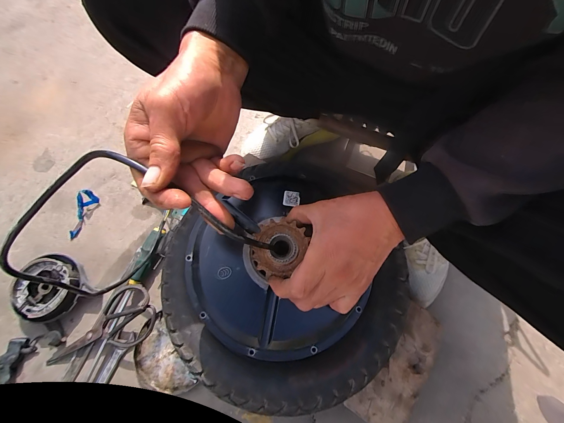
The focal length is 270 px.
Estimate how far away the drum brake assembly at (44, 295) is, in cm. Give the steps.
Edge pixels: (11, 286), (80, 286)
True size across the line of sight ≈ 13.1 cm
Size in pixels = 80 − 11 = 69 px
Depth = focal length × true size / size in pixels = 270 × 13.1 / 69 = 51.3 cm
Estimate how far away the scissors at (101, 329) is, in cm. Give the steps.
Edge pixels: (46, 361), (149, 297)
True size across the line of sight ≈ 22.4 cm
Size in pixels = √((149 − 46)² + (361 − 297)²) = 121 px
Depth = focal length × true size / size in pixels = 270 × 22.4 / 121 = 50.0 cm
